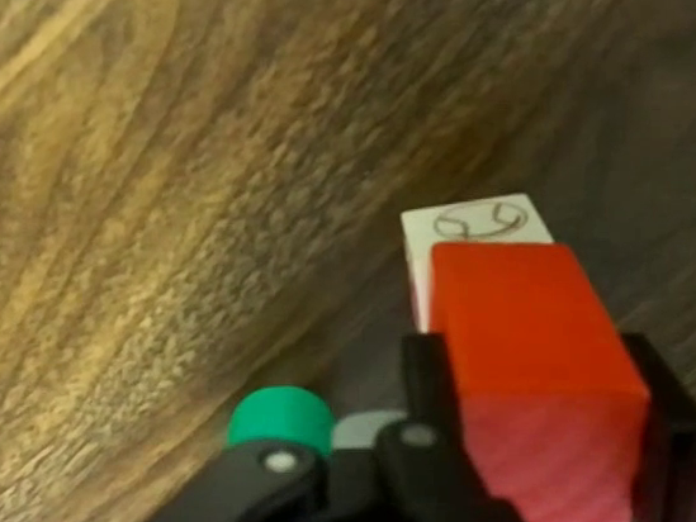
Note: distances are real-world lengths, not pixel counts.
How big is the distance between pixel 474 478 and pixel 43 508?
0.586 feet

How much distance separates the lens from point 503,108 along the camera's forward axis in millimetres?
213

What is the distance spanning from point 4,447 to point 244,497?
159 mm

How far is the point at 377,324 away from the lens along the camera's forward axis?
23.4 centimetres

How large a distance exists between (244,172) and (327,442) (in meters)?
0.071

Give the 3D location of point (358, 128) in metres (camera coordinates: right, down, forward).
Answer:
(0.002, -0.030, 0.214)

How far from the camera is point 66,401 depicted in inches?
9.45

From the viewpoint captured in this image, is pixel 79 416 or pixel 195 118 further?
pixel 79 416

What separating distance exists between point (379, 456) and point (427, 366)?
0.101 ft

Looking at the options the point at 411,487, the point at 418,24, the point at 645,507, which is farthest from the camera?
the point at 418,24

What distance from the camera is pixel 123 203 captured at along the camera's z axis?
219 mm

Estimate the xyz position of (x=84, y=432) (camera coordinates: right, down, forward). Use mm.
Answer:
(-70, 45, 244)

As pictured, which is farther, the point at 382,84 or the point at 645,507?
the point at 382,84

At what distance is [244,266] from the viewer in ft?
0.743

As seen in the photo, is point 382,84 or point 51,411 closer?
point 382,84

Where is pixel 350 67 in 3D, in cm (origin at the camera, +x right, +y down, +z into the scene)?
(0.1, -4.3, 20.8)

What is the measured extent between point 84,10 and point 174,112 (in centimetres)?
2.8

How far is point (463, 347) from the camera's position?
0.152m

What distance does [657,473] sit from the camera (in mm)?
137

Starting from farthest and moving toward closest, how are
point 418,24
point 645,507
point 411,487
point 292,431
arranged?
1. point 292,431
2. point 418,24
3. point 645,507
4. point 411,487

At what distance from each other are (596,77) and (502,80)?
21 mm

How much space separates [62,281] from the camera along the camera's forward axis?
0.226m

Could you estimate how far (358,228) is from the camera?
8.81 inches
